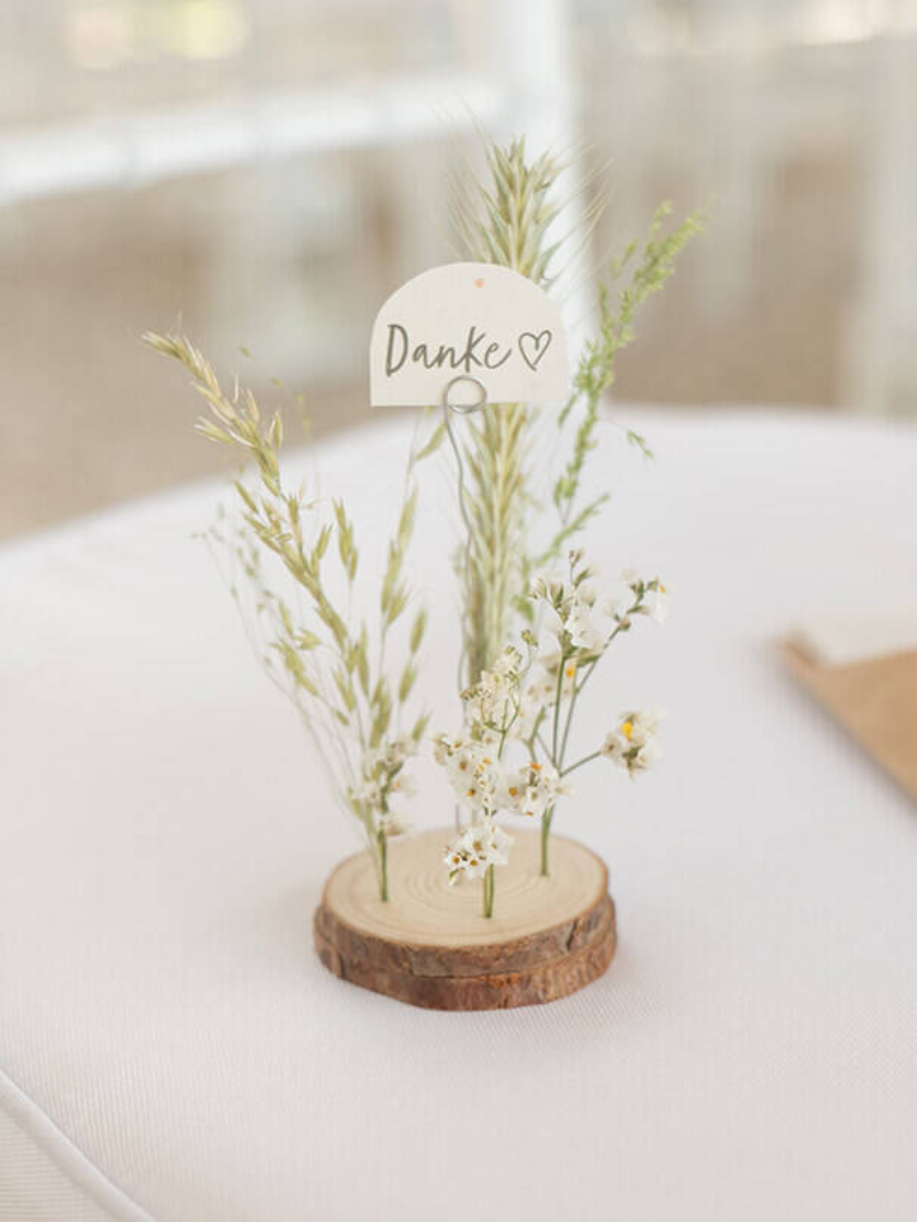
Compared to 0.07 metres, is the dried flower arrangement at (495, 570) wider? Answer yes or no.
yes
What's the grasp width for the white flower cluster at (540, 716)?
4.9 centimetres, roughly.
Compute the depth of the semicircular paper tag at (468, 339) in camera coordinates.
The depth is 60.0 centimetres.
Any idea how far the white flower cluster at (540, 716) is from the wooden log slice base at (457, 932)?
About 6.2 centimetres.
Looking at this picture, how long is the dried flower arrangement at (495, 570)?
My estimate is 21.0 centimetres.
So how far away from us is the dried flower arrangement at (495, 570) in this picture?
Approximately 64.1 centimetres.
